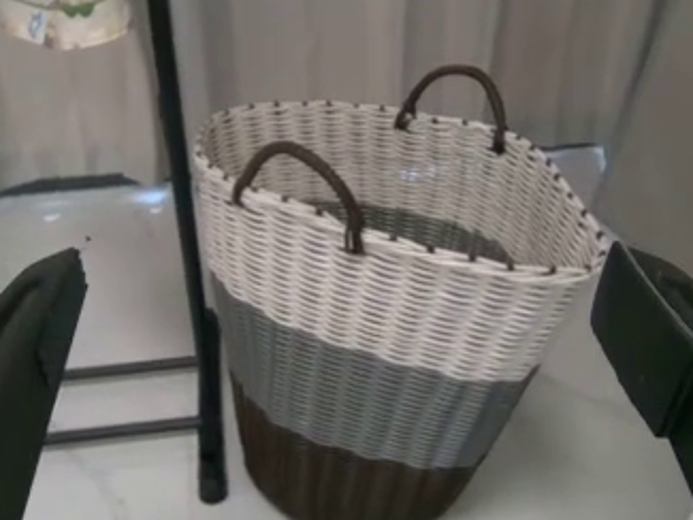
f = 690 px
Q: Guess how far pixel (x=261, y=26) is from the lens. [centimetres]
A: 157.5
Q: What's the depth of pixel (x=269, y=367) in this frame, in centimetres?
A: 76.1
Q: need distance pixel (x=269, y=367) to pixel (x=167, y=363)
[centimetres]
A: 43.1
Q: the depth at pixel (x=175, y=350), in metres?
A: 1.182
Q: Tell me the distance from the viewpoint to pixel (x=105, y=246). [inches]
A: 57.6
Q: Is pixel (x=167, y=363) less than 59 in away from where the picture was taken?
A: Yes
